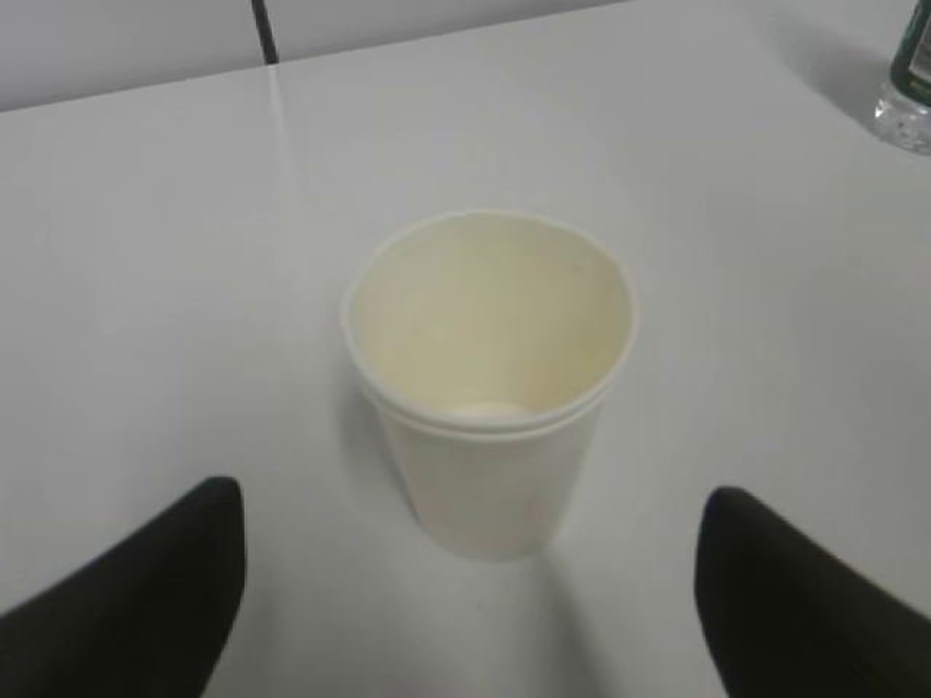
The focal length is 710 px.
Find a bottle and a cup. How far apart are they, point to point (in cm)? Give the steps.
Bottle: pixel (904, 109), depth ≈ 34.5 cm
Cup: pixel (489, 320), depth ≈ 22.5 cm
Gap across the image ≈ 22.6 cm
Depth gap = 34.5 − 22.5 = 12.0 cm
Total distance = √(gap across the image² + depth gap²) = √(22.6² + 12.0²) = 25.6 cm
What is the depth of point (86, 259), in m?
0.315
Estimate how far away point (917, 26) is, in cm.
32.7
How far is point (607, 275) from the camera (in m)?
0.185
